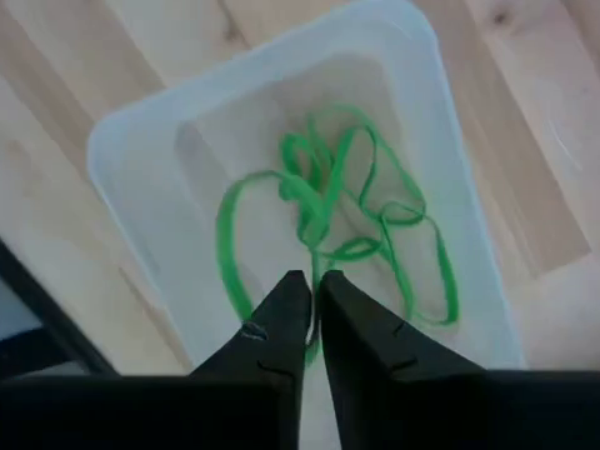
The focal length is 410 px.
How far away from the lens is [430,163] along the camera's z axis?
0.666ft

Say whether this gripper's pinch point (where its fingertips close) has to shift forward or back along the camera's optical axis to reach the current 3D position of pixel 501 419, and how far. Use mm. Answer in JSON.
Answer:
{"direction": "back", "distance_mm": 72}

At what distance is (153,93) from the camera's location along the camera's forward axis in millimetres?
203

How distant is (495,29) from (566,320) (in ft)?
0.508

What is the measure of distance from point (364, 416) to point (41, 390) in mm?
54

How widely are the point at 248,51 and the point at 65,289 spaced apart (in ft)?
0.598

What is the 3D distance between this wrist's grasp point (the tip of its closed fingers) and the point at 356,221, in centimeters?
10.9

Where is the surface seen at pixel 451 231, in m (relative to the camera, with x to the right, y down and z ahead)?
(0.078, 0.003, 0.214)

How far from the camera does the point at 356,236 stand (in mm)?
216

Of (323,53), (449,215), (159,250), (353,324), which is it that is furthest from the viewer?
(159,250)

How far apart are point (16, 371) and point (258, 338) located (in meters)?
0.284

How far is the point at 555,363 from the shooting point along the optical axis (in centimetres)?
23.3

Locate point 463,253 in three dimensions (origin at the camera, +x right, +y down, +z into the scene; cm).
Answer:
(8.5, 1.5, 21.7)

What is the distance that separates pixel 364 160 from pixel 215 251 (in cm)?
9.6

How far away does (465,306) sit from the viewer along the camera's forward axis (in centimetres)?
22.6

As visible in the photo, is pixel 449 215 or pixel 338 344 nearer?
pixel 338 344

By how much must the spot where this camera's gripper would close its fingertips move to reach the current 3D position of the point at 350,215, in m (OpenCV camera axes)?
(0.021, -0.022, 0.104)

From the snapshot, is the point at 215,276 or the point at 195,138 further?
the point at 215,276

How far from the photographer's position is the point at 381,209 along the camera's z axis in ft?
0.690

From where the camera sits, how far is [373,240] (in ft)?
0.707

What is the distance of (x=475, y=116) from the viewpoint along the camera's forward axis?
0.194 m

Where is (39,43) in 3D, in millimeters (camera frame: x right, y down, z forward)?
(-133, -93, 199)

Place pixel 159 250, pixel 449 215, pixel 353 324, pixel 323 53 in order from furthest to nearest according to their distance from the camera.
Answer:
pixel 159 250 → pixel 449 215 → pixel 323 53 → pixel 353 324

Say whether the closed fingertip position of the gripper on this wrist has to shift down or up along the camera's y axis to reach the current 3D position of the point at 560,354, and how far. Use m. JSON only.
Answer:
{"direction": "down", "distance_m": 0.054}

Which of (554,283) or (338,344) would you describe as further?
(554,283)

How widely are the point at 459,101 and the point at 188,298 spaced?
0.594 ft

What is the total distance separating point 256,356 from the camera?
6.3 centimetres
